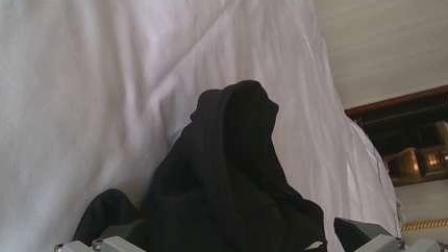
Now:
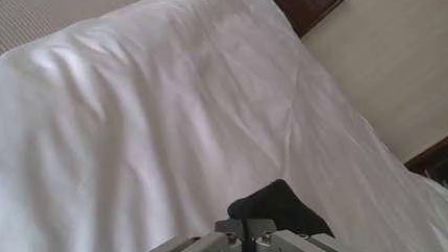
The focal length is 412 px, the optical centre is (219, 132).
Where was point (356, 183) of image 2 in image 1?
[296, 84]
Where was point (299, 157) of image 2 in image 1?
[248, 17]
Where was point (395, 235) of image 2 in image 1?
[314, 149]
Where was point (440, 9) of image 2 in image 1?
out of view
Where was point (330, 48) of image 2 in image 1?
out of view
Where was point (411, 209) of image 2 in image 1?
[336, 136]
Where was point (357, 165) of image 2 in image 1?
[304, 69]
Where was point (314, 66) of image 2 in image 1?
out of view
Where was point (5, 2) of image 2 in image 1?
out of view
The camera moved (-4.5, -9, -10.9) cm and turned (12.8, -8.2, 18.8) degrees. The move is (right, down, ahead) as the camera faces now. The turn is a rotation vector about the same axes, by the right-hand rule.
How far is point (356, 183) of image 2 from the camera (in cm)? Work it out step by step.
In image 1: (296, 84)
Lens distortion: small
Without the rotation = (296, 84) rotated by (-12.8, 8.2, -18.8) degrees = (352, 142)
Parallax in y = 142 - 183 = -41 px
Pixels from centre = 142 - 132 = 10 px
Depth = (focal length * move down - pixels from centre * move ahead) / parallax = (412 * (-9) - 10 * (-10.9)) / (-41) = (-3708 - (-109)) / (-41) = -3599 / (-41) = 87.8 cm
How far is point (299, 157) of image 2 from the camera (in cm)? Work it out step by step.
In image 1: (248, 17)
Lens distortion: small
Without the rotation = (248, 17) rotated by (-12.8, 8.2, -18.8) degrees = (282, 97)
Parallax in y = 97 - 157 = -60 px
Pixels from centre = 97 - 132 = -35 px
Depth = (focal length * move down - pixels from centre * move ahead) / parallax = (412 * (-9) - (-35) * (-10.9)) / (-60) = (-3708 - 381.5) / (-60) = -4089.5 / (-60) = 68.2 cm
